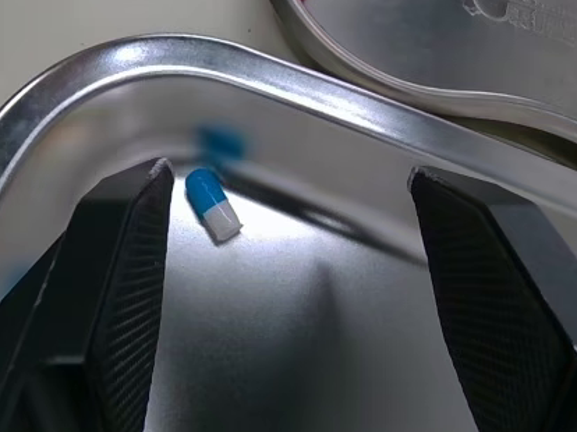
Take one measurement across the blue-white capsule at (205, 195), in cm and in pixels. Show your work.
Real size ≈ 1.9 cm
Opposite edges: (193, 172), (228, 237)
Size in pixels = √((228 - 193)² + (237 - 172)²) = 74 px
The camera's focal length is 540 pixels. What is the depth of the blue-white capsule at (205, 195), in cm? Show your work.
Depth = focal length · real size / size in pixels = 540 · 1.9 / 74 = 13.9 cm
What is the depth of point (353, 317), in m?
0.13
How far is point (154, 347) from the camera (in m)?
0.09
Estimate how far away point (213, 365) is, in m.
0.12
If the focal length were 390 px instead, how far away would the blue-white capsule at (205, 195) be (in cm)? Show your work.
Depth = focal length · real size / size in pixels = 390 · 1.9 / 74 = 10.0 cm
